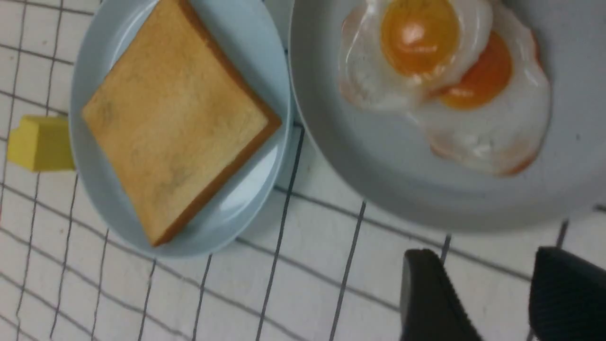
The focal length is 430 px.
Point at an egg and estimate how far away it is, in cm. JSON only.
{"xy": [415, 40], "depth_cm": 21.4}
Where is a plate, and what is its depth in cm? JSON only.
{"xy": [236, 19], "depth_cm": 28.3}
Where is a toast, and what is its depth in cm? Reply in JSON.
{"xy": [182, 122], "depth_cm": 28.2}
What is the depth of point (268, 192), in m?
0.259
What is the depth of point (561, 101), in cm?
20.6
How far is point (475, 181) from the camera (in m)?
0.220
